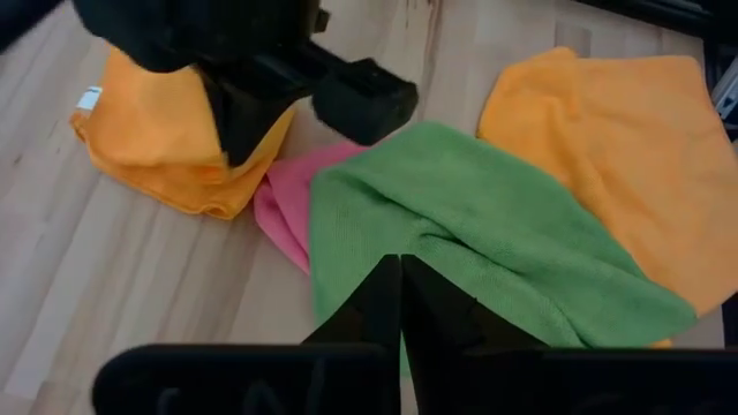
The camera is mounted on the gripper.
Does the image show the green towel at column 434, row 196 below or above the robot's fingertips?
above
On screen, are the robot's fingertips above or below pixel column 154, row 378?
above
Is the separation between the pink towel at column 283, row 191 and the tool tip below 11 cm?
no
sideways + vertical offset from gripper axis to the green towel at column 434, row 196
right: 4.2 cm, then down: 4.1 cm
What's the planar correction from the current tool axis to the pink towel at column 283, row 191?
left: 8.3 cm, then down: 3.4 cm
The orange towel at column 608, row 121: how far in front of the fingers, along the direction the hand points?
30.8 cm
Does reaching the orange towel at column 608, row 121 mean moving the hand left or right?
right
